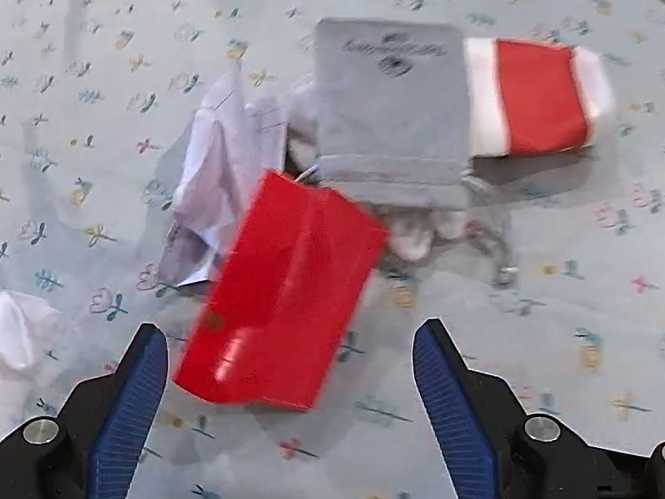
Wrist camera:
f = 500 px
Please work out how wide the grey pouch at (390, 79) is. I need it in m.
approximately 0.071 m
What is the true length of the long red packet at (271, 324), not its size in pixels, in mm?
approximately 85 mm
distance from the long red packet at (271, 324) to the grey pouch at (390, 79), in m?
approximately 0.126 m
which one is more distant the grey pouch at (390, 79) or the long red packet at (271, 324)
the grey pouch
